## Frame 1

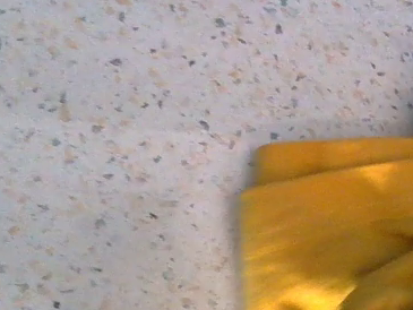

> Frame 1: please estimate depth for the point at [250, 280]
14.2 centimeters
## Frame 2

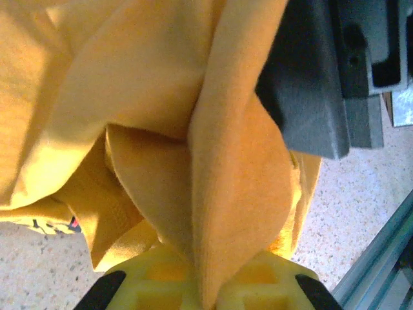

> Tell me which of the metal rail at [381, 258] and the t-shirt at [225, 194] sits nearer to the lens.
the t-shirt
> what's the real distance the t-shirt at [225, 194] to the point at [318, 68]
4.8 centimeters
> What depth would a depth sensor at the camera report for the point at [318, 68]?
7.4 centimeters
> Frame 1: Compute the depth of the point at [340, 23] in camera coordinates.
17.2 centimeters
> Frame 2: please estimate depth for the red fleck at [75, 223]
13.6 centimeters
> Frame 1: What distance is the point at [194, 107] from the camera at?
15.8 centimeters
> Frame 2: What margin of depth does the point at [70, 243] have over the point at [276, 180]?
9.1 centimeters
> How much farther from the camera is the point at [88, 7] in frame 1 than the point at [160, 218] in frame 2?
8.7 centimeters
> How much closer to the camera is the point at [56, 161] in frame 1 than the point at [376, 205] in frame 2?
17.1 centimeters
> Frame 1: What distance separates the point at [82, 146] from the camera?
15.0 centimeters
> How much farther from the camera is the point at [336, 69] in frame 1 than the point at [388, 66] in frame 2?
9.5 centimeters
